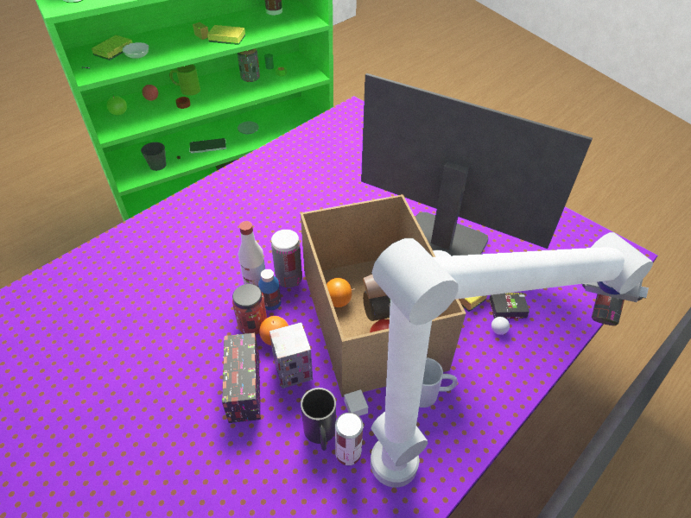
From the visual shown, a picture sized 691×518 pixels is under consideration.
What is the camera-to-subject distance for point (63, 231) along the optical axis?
2485 millimetres

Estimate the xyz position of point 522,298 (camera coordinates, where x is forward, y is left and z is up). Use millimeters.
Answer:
(1382, -446, -99)

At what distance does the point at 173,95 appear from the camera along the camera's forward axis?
2051mm

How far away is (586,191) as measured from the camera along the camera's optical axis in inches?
106.60

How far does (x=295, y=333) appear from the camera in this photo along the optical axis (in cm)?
118.7

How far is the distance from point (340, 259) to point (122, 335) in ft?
1.888

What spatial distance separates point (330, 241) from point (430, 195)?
0.979ft

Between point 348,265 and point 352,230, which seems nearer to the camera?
point 352,230

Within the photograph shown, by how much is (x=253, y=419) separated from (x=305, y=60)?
1.574 m

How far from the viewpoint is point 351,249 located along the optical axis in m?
1.444

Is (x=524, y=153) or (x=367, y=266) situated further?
(x=367, y=266)

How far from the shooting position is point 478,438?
1161 millimetres

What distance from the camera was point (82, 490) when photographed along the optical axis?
1.080 metres

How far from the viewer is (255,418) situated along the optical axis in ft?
3.859

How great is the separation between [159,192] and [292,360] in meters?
1.432

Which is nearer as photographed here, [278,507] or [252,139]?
[278,507]

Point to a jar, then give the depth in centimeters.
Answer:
(249, 308), 125.4 centimeters

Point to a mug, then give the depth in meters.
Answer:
(319, 408), 1.176 meters

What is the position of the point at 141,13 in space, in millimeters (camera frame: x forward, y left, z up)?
(1891, 705, 848)

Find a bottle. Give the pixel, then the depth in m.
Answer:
[250,255], 1.302 m

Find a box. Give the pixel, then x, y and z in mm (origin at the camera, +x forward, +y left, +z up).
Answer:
[509, 306], at (1365, -408, -117)
